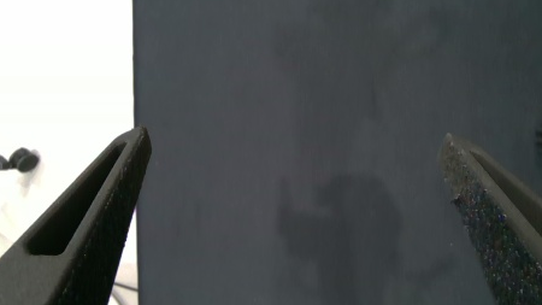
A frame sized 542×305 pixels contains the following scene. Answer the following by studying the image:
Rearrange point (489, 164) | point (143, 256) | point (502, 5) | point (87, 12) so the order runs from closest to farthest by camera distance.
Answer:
1. point (489, 164)
2. point (502, 5)
3. point (143, 256)
4. point (87, 12)

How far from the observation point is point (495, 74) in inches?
15.58

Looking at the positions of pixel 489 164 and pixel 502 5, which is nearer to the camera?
pixel 489 164

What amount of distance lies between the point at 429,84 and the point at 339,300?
0.248 metres

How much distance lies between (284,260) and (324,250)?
46 mm

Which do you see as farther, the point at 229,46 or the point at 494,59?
the point at 229,46

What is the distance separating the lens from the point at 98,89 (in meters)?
1.333

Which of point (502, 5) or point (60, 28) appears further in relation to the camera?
point (60, 28)

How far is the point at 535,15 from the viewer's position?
390 millimetres

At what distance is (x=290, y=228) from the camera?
17.14 inches

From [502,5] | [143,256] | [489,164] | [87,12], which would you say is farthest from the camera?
[87,12]

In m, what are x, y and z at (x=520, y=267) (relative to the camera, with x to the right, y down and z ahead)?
(0.055, 0.025, 0.086)

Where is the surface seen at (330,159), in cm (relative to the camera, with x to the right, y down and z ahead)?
(6.5, 0.8, 42.8)

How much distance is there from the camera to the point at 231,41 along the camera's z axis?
451 millimetres

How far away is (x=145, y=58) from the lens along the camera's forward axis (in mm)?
471

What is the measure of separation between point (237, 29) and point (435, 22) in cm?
21.3

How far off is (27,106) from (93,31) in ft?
1.227

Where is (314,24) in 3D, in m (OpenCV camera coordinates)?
(0.048, -0.141, 0.433)

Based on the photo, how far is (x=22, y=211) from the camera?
4.593ft

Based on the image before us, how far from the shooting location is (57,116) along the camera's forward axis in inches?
53.78

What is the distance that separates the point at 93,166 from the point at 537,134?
42.2 cm

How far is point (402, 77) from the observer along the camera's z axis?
414 millimetres

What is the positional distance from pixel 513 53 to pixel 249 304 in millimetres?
383
